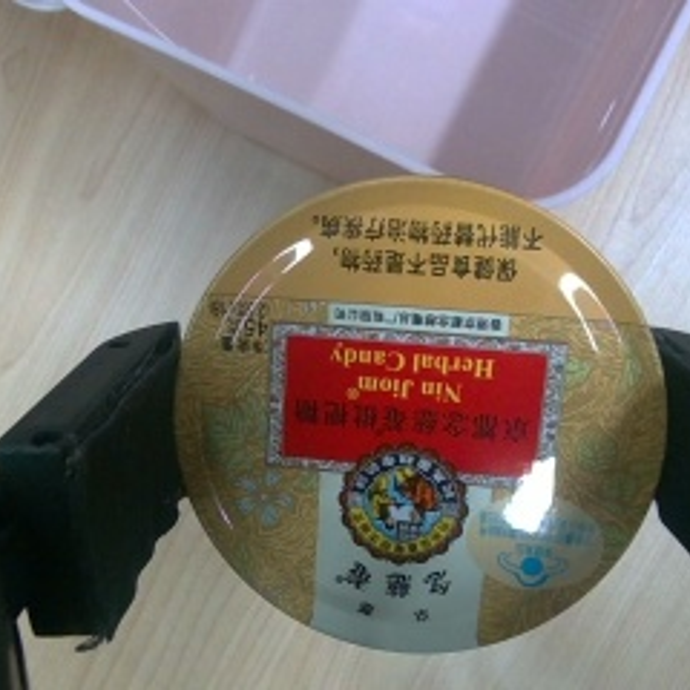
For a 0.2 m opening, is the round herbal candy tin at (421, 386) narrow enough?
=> yes
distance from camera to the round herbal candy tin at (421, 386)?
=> roughly 8.5 cm
